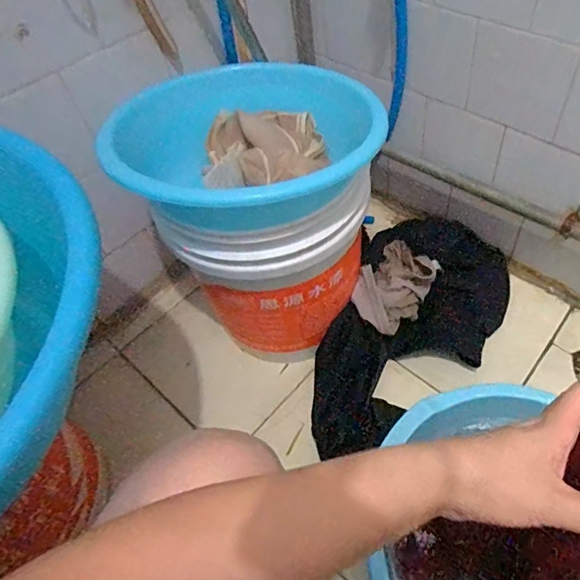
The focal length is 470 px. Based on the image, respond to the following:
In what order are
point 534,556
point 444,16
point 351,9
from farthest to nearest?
point 351,9 → point 444,16 → point 534,556

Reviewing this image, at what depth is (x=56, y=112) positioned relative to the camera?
718 mm

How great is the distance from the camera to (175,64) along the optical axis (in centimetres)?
75.8

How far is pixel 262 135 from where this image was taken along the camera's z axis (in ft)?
2.314

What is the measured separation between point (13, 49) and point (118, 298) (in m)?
0.440

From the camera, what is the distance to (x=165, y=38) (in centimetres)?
71.9

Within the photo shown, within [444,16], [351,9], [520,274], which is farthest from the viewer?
[520,274]

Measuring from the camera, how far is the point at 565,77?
1.880 ft

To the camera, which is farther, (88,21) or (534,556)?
(88,21)

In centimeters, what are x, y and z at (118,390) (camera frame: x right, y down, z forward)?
(-28.9, 16.9, 89.0)

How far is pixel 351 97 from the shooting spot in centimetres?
62.1

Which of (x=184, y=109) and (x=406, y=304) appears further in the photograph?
(x=406, y=304)

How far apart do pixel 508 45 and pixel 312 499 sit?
0.635 metres

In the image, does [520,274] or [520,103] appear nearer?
[520,103]

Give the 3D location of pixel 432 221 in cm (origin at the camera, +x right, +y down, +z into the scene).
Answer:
(28.7, -13.8, 91.1)

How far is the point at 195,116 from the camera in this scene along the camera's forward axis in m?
0.690

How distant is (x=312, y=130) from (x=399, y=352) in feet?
1.256

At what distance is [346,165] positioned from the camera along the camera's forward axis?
51.7 cm

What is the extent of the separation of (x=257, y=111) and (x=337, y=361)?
0.411 meters

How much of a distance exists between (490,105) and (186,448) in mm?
641

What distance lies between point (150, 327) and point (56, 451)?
0.331m

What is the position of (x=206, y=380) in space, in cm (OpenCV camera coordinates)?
(-14.2, 15.7, 89.5)

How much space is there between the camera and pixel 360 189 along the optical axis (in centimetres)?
59.3
